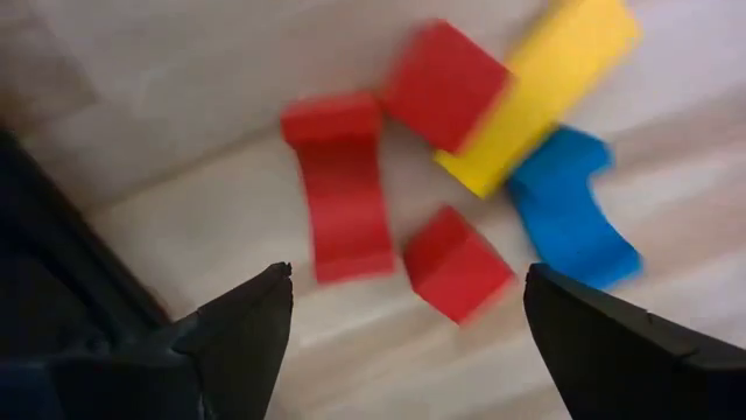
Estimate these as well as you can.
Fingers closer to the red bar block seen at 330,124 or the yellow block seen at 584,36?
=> the red bar block
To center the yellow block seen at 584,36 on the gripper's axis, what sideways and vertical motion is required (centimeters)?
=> 5.6 centimetres right, 6.8 centimetres up
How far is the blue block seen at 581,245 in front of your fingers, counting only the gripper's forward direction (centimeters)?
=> approximately 4.0 centimetres
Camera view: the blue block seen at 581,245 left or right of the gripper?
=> right
